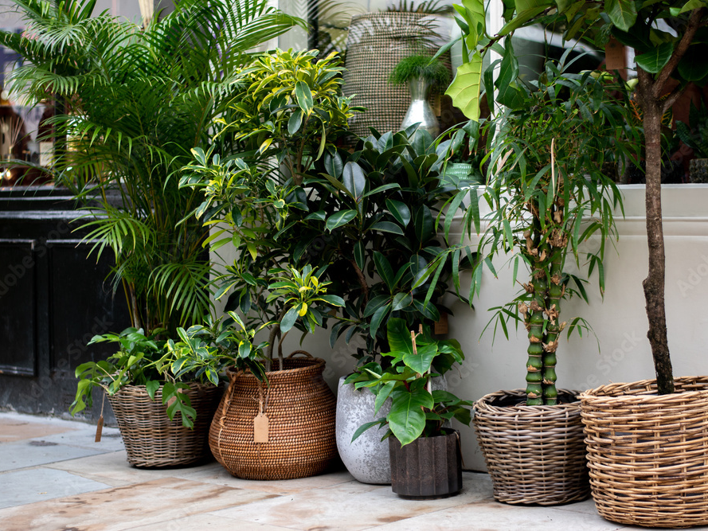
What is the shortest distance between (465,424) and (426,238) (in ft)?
2.43

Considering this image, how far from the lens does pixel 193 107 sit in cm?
362

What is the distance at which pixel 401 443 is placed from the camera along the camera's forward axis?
108 inches

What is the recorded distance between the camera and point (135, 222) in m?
3.50

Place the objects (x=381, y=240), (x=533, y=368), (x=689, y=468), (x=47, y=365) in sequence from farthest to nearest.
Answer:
(x=47, y=365) > (x=381, y=240) > (x=533, y=368) > (x=689, y=468)

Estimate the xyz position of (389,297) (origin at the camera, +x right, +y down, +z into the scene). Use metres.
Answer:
(0.14, 0.12, 3.23)

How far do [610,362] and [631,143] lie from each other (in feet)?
2.65

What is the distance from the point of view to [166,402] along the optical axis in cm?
342

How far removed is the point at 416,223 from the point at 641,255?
0.85 meters

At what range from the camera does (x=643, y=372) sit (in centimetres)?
299

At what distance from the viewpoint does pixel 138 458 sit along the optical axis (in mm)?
3636

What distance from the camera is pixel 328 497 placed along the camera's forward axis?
122 inches

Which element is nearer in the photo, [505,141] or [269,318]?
[505,141]

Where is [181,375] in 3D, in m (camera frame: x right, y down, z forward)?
(-0.73, 0.47, 3.54)

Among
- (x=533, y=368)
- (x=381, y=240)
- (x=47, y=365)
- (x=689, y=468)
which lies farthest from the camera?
(x=47, y=365)

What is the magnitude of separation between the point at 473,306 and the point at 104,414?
2.32 metres

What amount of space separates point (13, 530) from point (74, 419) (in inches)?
83.3

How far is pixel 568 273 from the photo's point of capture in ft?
10.2

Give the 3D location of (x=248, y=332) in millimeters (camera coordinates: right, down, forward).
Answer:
(-416, 265, 3291)

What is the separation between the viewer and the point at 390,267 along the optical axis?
3234 mm

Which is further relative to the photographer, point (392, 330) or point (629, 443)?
point (392, 330)

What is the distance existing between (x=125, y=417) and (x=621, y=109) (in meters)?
2.38

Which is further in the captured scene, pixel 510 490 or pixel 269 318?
pixel 269 318
